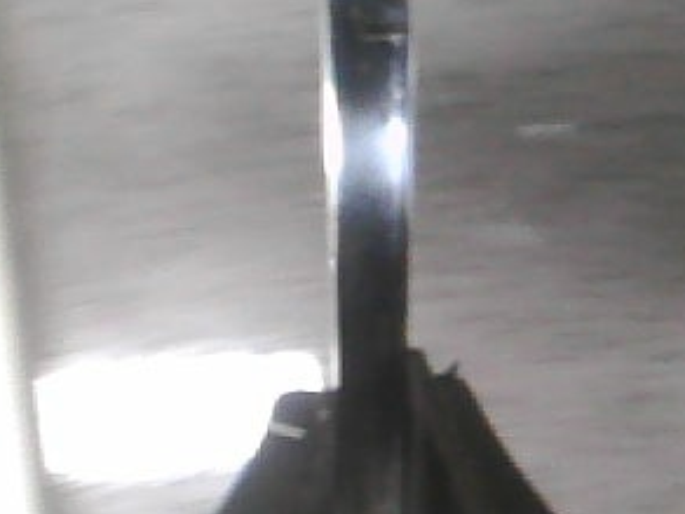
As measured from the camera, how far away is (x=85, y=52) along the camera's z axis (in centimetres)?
21.5

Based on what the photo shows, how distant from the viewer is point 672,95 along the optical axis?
0.703 ft

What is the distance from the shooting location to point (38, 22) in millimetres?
214

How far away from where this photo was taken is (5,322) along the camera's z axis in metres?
0.22

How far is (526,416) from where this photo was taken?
0.22 m

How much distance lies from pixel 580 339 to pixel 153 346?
0.08 m

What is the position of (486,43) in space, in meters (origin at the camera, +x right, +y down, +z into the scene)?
(0.027, -0.040, 0.214)

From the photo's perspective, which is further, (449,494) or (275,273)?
(275,273)

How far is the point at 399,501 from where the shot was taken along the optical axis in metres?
0.09

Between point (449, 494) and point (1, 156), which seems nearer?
point (449, 494)

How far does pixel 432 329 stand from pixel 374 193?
12.3 centimetres

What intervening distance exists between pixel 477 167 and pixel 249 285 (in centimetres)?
4.9

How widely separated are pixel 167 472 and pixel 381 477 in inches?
5.26

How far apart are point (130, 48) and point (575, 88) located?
0.08 metres

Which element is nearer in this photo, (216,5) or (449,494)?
(449,494)

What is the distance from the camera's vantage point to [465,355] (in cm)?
22.2

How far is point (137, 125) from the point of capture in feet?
0.71

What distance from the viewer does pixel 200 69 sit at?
0.21 meters

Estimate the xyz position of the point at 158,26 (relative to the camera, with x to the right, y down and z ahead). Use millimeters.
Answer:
(-35, -43, 214)

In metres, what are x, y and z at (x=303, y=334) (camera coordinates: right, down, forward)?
(-0.007, 0.015, 0.222)

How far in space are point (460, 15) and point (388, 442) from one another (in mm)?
128
